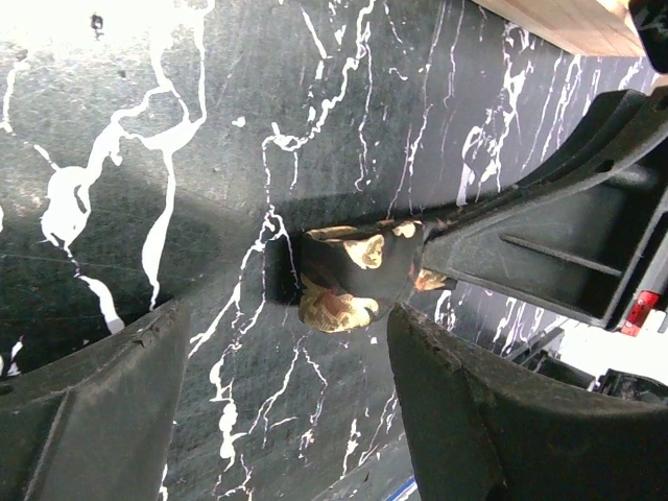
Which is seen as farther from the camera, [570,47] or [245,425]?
[570,47]

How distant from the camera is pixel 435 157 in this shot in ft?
0.780

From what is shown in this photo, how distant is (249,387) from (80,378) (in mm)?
114

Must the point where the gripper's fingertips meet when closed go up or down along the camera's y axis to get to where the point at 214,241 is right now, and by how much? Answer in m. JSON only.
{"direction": "up", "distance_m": 0.022}

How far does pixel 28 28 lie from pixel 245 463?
183 millimetres

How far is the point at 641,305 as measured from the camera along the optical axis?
0.189 metres

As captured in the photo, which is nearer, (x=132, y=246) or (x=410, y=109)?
(x=132, y=246)

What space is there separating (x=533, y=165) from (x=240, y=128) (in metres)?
0.272

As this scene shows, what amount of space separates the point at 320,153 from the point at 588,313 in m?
0.130

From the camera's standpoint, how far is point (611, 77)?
42.0cm

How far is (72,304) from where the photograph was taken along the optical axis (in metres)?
0.118

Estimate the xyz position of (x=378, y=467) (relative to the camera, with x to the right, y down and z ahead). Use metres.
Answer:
(0.031, 0.152, 0.318)

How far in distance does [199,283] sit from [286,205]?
0.143 feet

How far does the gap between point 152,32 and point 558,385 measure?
0.121 meters

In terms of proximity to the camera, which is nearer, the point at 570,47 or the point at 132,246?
the point at 132,246

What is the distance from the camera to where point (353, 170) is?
0.627ft

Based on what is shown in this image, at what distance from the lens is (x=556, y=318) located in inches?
23.00

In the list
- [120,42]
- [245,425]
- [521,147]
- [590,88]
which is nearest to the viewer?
[120,42]

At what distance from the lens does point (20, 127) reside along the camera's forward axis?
0.315ft

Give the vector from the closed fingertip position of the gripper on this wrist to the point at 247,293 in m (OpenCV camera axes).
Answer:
(-0.017, -0.003, 0.019)

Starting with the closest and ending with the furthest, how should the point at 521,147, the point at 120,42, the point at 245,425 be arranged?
the point at 120,42
the point at 245,425
the point at 521,147

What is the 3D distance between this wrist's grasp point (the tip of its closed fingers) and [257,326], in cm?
3.4

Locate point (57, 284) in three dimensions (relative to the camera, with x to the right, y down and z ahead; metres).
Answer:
(-0.073, 0.009, 0.113)

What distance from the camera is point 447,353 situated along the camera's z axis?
0.099 m

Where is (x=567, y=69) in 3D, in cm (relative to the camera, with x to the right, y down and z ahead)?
(16.5, -12.9, 33.6)

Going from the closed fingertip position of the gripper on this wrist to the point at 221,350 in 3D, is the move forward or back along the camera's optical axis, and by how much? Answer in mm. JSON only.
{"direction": "forward", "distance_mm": 18}

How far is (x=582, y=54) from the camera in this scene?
0.326m
